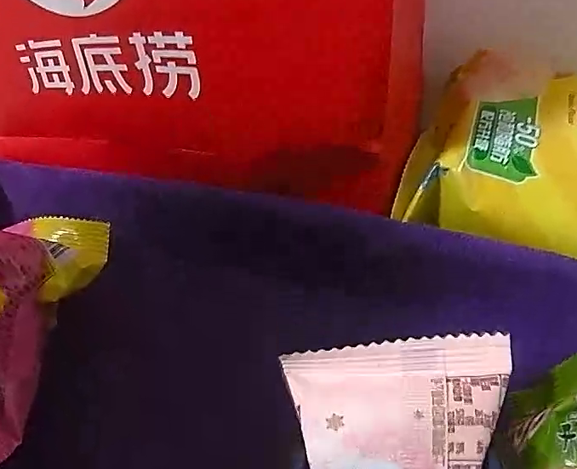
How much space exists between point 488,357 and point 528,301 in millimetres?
71

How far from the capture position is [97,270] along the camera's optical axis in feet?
0.647

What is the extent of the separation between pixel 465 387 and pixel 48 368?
0.555 feet

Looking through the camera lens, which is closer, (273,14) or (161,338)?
(273,14)

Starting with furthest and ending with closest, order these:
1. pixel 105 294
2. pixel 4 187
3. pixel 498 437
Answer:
1. pixel 4 187
2. pixel 105 294
3. pixel 498 437

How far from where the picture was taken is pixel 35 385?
0.548 feet

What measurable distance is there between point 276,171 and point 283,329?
0.195 ft

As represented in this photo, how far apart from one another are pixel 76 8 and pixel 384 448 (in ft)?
0.582

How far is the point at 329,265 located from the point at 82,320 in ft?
0.355

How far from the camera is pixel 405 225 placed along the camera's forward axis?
0.186 m

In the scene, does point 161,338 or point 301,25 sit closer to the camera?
point 301,25

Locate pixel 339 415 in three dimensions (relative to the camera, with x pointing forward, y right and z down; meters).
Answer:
(0.108, 0.010, 0.039)

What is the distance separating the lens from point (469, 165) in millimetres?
191

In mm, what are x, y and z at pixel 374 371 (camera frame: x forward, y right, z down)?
(112, 19, 30)

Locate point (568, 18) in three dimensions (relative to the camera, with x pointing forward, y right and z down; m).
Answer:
(0.228, 0.136, -0.118)

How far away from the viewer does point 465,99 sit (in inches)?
8.42

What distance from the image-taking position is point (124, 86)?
19.2 centimetres

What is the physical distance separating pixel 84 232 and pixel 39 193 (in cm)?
6.5

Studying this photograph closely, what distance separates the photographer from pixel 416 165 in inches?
8.02

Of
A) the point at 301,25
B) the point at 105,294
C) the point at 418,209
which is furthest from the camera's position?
the point at 105,294

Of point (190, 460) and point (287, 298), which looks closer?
point (190, 460)

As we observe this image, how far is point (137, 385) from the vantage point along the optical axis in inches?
7.49

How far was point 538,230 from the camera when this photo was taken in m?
0.180
